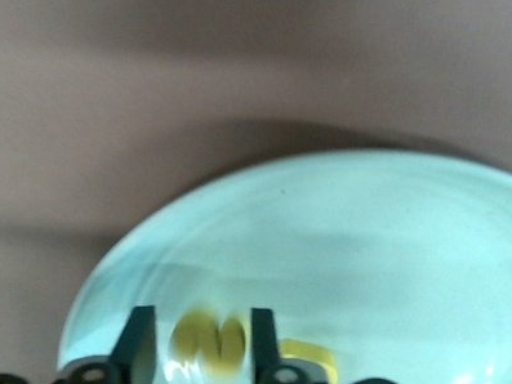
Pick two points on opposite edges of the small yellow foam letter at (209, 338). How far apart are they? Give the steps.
True size ≈ 1.9 cm
Edges: (202, 369), (215, 318)
Apparent size = √((215 − 202)² + (369 − 318)²) = 53 px
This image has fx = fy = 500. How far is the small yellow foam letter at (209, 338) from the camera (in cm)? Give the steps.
Depth = focal length × true size ÷ apparent size = 500 × 1.9 ÷ 53 = 17.9 cm
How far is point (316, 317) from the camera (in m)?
0.18
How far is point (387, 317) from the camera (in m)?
0.18
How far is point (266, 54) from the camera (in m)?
0.14
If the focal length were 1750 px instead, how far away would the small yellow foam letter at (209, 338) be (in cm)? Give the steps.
Depth = focal length × true size ÷ apparent size = 1750 × 1.9 ÷ 53 = 62.7 cm
